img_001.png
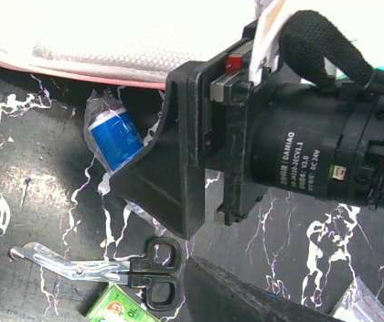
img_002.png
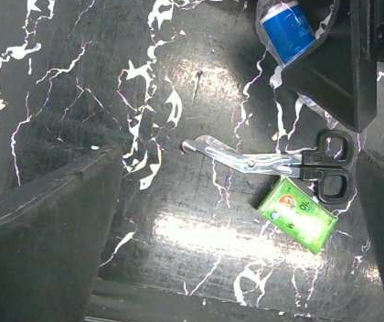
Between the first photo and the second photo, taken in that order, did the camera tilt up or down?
Down.

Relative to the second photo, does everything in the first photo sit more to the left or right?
Left.

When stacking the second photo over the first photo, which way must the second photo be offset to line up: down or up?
Down.

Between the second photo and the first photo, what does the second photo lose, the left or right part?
Right.

